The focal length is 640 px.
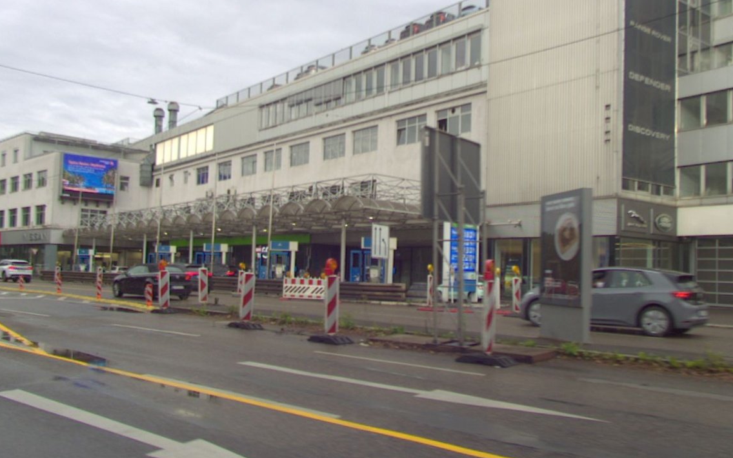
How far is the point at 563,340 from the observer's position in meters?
10.1

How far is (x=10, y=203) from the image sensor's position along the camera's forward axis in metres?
76.4

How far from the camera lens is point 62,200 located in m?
69.2

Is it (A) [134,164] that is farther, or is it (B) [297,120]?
(A) [134,164]

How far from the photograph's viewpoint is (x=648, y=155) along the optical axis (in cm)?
3314

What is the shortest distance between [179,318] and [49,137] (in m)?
72.3

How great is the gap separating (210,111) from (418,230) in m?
34.3

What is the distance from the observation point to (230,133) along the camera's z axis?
61038 millimetres

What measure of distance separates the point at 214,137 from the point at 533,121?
37.6 meters

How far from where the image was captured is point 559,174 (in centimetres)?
3343

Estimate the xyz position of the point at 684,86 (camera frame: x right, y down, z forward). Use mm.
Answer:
(16502, -7230, 34394)

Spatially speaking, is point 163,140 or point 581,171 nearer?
point 581,171

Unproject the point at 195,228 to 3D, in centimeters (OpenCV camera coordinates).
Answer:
(-1365, -8, 5080)

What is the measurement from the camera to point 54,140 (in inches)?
3043

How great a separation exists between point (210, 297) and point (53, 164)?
57797 mm

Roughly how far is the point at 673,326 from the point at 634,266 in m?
1.50

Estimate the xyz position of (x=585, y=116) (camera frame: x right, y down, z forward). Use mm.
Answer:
(10838, -5445, 32550)

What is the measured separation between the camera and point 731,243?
32536 millimetres

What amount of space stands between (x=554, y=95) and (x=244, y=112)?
109 ft

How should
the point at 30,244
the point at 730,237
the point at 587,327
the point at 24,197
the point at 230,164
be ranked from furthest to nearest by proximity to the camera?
the point at 24,197
the point at 30,244
the point at 230,164
the point at 730,237
the point at 587,327

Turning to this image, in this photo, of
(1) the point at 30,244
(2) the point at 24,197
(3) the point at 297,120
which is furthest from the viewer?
(2) the point at 24,197

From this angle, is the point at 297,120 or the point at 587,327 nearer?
the point at 587,327

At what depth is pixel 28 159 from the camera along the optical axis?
7344 cm
